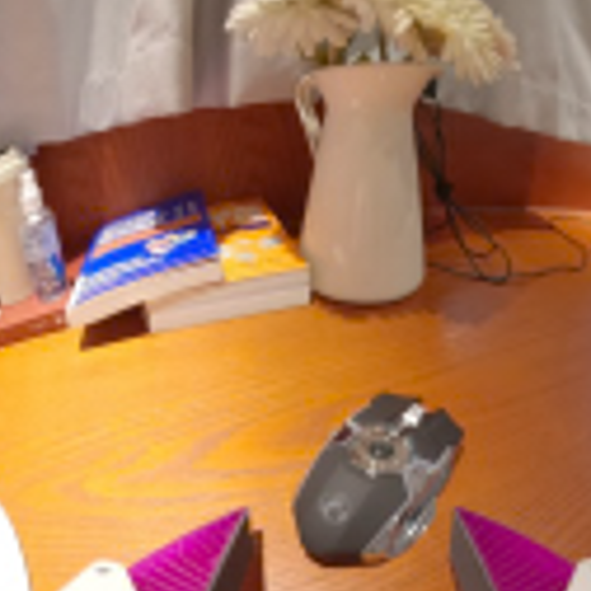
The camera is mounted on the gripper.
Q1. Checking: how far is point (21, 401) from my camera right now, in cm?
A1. I'd say 28.7 centimeters.

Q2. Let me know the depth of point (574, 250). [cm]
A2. About 51.7 centimeters.

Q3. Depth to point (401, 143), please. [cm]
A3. It's 33.2 centimeters away.

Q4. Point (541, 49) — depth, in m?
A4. The camera is 0.371 meters from point (541, 49).

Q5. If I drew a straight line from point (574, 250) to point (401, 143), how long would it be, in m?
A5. Around 0.381 meters.

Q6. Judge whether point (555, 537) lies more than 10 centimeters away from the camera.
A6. yes

